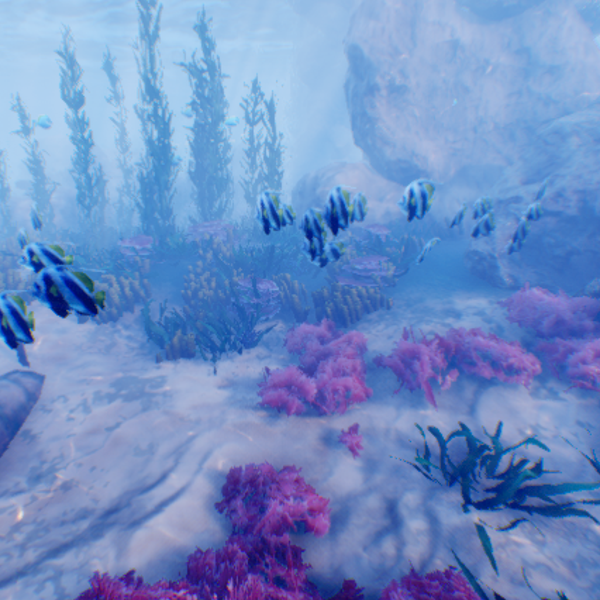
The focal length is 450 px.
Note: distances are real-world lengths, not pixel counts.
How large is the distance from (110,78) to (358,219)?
15.0 metres

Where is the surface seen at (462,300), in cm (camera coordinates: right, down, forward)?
(340, -1, 1003)

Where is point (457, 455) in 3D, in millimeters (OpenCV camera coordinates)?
(2033, 2046, 6290)

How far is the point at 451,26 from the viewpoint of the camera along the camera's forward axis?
52.3ft

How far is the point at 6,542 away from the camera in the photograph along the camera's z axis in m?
4.45

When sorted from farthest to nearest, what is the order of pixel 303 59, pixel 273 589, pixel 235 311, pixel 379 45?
pixel 303 59 → pixel 379 45 → pixel 235 311 → pixel 273 589

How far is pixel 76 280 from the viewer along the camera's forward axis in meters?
3.78

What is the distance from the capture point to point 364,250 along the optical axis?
1265cm

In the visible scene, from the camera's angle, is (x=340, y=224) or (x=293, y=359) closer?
(x=340, y=224)

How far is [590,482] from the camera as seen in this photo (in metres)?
5.45

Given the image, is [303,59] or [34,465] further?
[303,59]

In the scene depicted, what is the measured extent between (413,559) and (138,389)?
5.04 m

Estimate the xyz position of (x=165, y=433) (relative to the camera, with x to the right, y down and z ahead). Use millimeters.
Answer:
(-2021, 1967, 6576)

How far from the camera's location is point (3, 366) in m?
8.03

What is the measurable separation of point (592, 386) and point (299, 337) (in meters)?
4.74

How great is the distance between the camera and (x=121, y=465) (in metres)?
5.89

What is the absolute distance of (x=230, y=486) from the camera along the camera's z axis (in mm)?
5483

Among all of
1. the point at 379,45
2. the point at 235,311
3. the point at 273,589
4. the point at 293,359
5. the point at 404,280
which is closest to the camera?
the point at 273,589

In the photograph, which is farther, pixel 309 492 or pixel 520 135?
pixel 520 135

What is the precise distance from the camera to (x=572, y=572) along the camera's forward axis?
4754 millimetres

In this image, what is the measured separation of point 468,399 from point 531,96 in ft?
42.6

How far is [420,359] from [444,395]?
630mm

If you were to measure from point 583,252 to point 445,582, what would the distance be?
8522 millimetres
